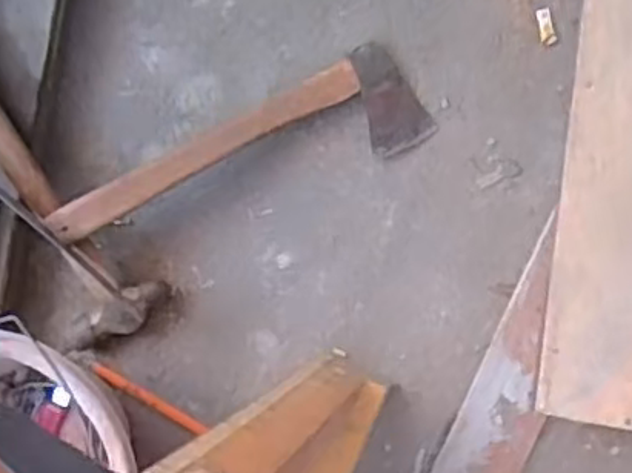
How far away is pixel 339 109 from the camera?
31.49 inches

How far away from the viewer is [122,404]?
0.853 m

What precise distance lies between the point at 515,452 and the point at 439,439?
0.068 metres

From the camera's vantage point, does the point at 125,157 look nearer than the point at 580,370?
No

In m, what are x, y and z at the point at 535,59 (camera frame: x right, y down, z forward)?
(0.193, -0.156, 0.785)

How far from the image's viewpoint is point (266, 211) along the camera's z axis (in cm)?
82.1

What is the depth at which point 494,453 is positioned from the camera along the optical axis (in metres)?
0.802

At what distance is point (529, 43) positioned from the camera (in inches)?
30.91

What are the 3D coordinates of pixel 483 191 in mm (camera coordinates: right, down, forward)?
(150, -41, 802)

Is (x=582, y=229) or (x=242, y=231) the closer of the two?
(x=582, y=229)

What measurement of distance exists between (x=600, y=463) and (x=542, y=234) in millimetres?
213

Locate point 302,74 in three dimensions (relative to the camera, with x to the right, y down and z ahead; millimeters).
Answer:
(-13, -150, 817)

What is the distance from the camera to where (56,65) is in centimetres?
81.1

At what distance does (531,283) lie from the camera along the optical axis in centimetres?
78.2

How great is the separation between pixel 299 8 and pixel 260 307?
27.9 cm

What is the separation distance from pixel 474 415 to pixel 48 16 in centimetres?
52.2

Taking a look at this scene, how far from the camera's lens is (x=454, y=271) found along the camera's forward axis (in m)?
0.809

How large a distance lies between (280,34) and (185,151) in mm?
140

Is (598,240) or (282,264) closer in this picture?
(598,240)

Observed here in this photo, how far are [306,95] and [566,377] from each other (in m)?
0.327

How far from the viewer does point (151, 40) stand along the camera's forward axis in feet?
2.696
